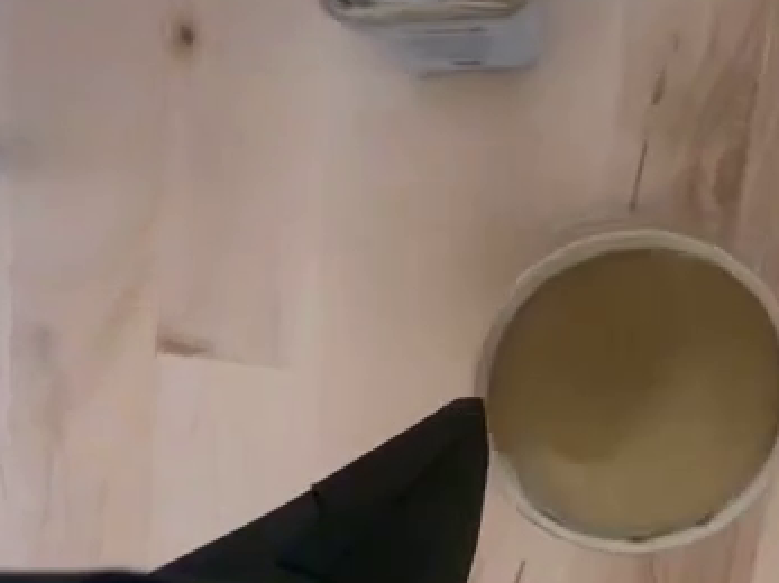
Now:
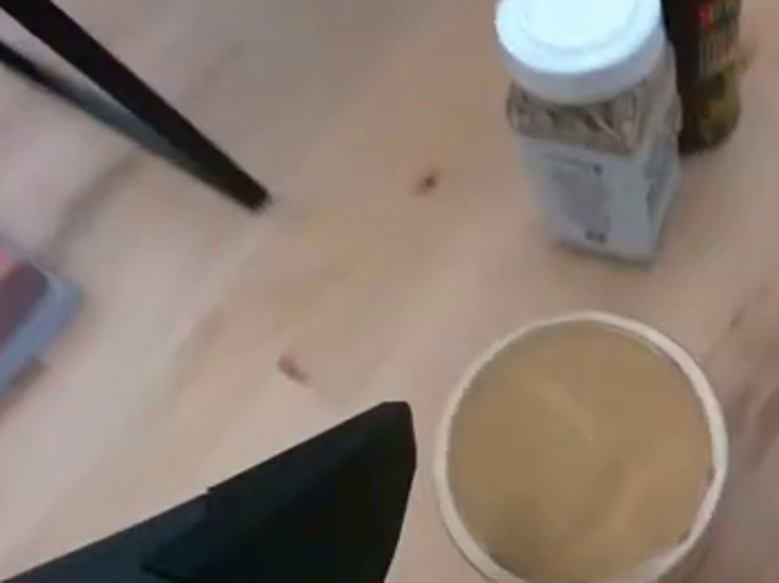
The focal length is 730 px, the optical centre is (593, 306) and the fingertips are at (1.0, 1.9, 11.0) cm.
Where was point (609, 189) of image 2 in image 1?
[490, 36]
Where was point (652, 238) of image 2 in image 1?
[534, 39]
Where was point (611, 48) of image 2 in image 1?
out of view
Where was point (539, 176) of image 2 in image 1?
[388, 43]
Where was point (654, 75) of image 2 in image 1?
out of view
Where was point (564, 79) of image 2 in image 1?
out of view
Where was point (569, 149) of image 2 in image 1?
[431, 24]
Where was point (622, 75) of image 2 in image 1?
out of view
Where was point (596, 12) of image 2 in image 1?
out of view
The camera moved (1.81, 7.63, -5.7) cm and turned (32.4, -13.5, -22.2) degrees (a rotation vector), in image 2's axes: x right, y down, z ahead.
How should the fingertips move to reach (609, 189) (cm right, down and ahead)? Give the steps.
In image 1: (490, 36)
Lens distortion: small
Without the rotation = (490, 36) rotated by (-32.4, 13.5, 22.2) degrees = (690, 470)
Shift in y = 470 − 189 = 281 px
Pixels from centre = 470 − 306 = 164 px
Depth = (focal length × move down − pixels from centre × move ahead) ÷ shift = (730 × 7.63 − 164 × (-5.7)) ÷ 281 = (5569.9 − (-934.8)) ÷ 281 = 6504.7 ÷ 281 = 23.1 cm
Right of the camera = (x − centre x) × depth ÷ focal length = (609 − 593) × 23.1 ÷ 730 = 0.5 cm
Down from the camera = (y − centre y) × depth ÷ focal length = (189 − 306) × 23.1 ÷ 730 = -3.7 cm
From the fingertips = (right, down, depth) − fingertips = (0.5, -3.7, 23.1) − (1.0, 1.9, 11.0) = (-0.5, -5.6, 12.1) cm
Between the fingers? no
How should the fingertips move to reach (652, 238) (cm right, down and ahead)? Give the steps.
In image 1: (534, 39)
Lens distortion: small
Without the rotation = (534, 39) rotated by (-32.4, 13.5, 22.2) degrees = (730, 488)
Shift in y = 488 − 238 = 250 px
Pixels from centre = 488 − 306 = 182 px
Depth = (focal length × move down − pixels from centre × move ahead) ÷ shift = (730 × 7.63 − 182 × (-5.7)) ÷ 250 = (5569.9 − (-1037.4)) ÷ 250 = 6607.3 ÷ 250 = 26.4 cm
Right of the camera = (x − centre x) × depth ÷ focal length = (652 − 593) × 26.4 ÷ 730 = 2.1 cm
Down from the camera = (y − centre y) × depth ÷ focal length = (238 − 306) × 26.4 ÷ 730 = -2.5 cm
From the fingertips = (right, down, depth) − fingertips = (2.1, -2.5, 26.4) − (1.0, 1.9, 11.0) = (1.1, -4.4, 15.4) cm
Between the fingers? no
